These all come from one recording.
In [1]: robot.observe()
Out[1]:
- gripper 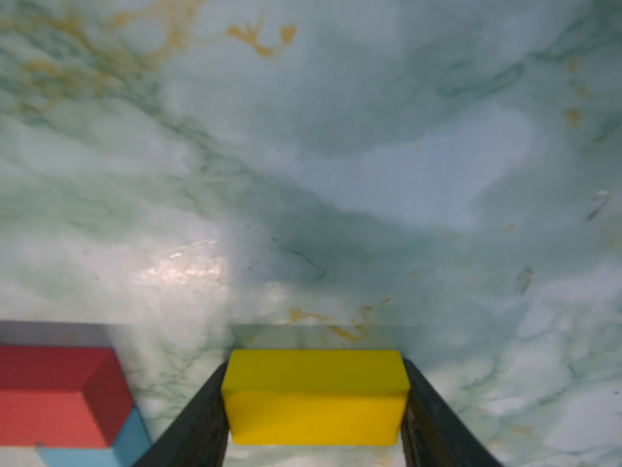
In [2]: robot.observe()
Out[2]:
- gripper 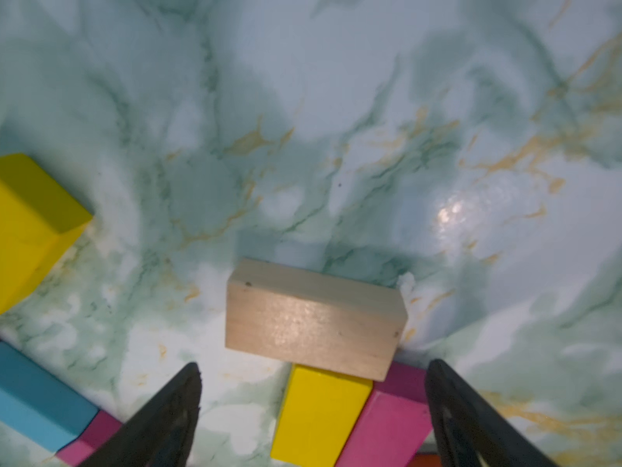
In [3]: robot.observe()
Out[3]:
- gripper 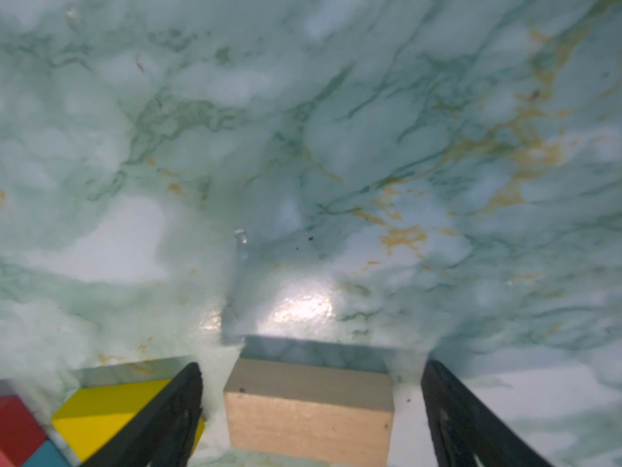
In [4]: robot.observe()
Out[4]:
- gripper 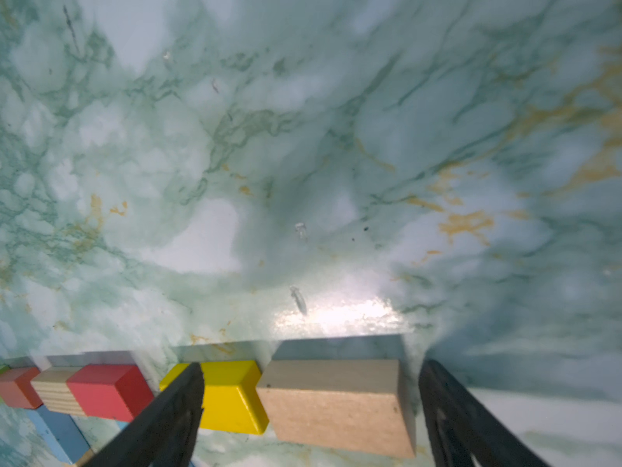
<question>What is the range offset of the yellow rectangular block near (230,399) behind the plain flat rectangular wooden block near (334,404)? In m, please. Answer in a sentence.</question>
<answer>Along the viewing axis, the yellow rectangular block near (230,399) lies beyond the plain flat rectangular wooden block near (334,404) by 0.021 m.</answer>
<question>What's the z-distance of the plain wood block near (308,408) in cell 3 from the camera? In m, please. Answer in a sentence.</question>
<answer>Seen from the camera, the plain wood block near (308,408) in cell 3 lies at a depth of 0.090 m.</answer>
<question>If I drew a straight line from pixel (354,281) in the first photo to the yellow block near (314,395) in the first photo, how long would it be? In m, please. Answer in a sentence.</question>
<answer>A string stretched from pixel (354,281) in the first photo to the yellow block near (314,395) in the first photo would measure 0.034 m.</answer>
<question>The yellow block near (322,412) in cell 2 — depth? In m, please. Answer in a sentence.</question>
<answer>The yellow block near (322,412) in cell 2 appears at a camera distance of 0.106 m.</answer>
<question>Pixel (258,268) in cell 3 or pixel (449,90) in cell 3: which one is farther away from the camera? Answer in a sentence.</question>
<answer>Between pixel (258,268) in cell 3 and pixel (449,90) in cell 3, the object deeper in the scene is pixel (258,268) in cell 3.</answer>
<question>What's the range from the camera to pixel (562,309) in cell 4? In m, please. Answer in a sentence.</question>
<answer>The z-distance from the camera to pixel (562,309) in cell 4 is 0.077 m.</answer>
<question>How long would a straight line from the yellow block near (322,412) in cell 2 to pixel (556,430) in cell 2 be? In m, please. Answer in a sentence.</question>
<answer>The 3D distance between the yellow block near (322,412) in cell 2 and pixel (556,430) in cell 2 comes to 0.111 m.</answer>
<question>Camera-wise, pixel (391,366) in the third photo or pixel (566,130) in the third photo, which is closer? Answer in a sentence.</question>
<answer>Between pixel (391,366) in the third photo and pixel (566,130) in the third photo, the one that comes first in depth is pixel (566,130) in the third photo.</answer>
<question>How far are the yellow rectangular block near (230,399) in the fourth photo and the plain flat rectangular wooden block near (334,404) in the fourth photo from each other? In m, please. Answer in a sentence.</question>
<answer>distance from the yellow rectangular block near (230,399) in the fourth photo to the plain flat rectangular wooden block near (334,404) in the fourth photo is roughly 0.051 m</answer>
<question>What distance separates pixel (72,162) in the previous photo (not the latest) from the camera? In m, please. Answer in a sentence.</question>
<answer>Measured from the camera, pixel (72,162) in the previous photo (not the latest) is 0.084 m away.</answer>
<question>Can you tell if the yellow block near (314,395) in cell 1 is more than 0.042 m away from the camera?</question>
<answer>yes</answer>
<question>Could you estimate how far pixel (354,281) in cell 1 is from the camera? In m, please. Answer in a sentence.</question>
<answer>The estimated depth of pixel (354,281) in cell 1 from the camera is 0.081 m.</answer>
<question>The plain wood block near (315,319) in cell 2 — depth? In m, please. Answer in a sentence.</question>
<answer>The depth of the plain wood block near (315,319) in cell 2 is 0.088 m.</answer>
